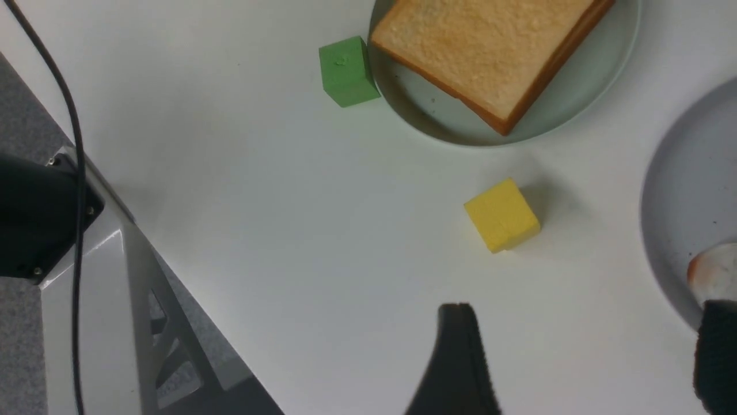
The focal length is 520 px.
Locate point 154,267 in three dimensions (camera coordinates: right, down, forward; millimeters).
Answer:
(-207, 46, 481)

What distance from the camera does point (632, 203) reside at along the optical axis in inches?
13.26

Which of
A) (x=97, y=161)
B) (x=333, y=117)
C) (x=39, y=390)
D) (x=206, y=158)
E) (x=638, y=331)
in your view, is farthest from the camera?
(x=39, y=390)

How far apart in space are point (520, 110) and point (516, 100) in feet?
0.04

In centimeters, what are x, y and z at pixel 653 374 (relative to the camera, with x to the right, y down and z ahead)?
(16.5, 9.5, 31.6)

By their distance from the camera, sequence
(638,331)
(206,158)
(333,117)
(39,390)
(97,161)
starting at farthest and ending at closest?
1. (39,390)
2. (97,161)
3. (206,158)
4. (333,117)
5. (638,331)

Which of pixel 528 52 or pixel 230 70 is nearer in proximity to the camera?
pixel 528 52

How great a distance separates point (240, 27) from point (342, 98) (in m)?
0.14

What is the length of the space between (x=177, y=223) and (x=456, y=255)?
0.795 feet

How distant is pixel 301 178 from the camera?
1.372ft

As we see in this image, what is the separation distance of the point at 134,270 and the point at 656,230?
412 millimetres

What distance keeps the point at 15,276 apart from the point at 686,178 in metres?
0.53

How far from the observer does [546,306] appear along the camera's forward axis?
343mm

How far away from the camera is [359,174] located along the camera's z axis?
1.320 ft

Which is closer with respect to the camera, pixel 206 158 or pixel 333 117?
pixel 333 117

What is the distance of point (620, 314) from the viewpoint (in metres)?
0.33

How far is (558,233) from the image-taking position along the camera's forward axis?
1.141ft

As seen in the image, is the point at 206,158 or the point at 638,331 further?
the point at 206,158

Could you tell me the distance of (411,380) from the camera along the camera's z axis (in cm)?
36.2

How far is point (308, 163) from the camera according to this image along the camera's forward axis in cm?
41.9

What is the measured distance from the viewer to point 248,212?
42.9 centimetres

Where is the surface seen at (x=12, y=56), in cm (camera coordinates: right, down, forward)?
(-39.4, -17.2, 56.1)

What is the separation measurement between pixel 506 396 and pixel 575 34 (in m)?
0.24
